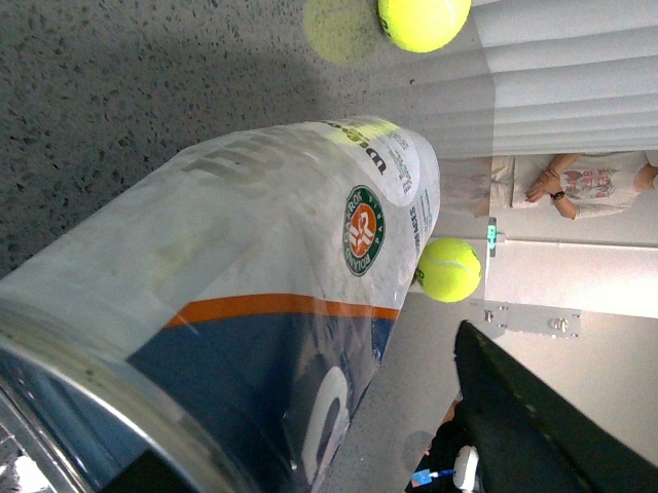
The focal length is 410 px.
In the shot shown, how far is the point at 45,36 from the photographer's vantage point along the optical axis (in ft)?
0.343

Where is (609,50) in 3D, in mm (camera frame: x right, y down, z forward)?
(440, -317, 638)

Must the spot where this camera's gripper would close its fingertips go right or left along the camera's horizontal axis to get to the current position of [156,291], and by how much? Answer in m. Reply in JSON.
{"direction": "left", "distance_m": 0.037}

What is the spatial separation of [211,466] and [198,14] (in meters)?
0.154

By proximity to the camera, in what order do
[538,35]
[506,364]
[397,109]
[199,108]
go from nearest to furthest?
1. [506,364]
2. [199,108]
3. [397,109]
4. [538,35]

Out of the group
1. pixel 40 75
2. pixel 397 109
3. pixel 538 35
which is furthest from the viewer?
pixel 538 35

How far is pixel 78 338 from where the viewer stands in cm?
5.7

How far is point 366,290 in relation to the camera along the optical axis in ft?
0.420

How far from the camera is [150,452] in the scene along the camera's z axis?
2.38 inches

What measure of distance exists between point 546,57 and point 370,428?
0.671m

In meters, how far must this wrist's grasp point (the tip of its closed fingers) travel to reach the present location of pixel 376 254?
0.043

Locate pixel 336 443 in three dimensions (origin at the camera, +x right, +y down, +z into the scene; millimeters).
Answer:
(2, 45, 97)

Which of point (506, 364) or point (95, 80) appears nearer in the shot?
point (506, 364)

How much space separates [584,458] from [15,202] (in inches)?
5.09

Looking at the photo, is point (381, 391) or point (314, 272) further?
point (381, 391)

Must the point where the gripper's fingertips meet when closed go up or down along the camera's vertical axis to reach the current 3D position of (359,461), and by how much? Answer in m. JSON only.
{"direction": "down", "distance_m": 0.146}

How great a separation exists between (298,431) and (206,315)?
0.098 feet

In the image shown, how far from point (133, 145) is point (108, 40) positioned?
1.19 inches

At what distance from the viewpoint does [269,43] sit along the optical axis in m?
0.193

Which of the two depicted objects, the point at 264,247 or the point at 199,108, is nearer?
the point at 264,247

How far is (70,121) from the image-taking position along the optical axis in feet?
0.363

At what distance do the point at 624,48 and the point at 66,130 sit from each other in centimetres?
78.9

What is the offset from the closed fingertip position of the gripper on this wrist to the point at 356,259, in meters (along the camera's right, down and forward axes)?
(-0.001, -0.019, 0.022)

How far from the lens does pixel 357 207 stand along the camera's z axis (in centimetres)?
12.6

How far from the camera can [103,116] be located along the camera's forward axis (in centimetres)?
11.9

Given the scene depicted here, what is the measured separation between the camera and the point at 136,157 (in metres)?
0.130

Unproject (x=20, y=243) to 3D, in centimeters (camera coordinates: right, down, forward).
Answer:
(-7.7, -0.2, 10.2)
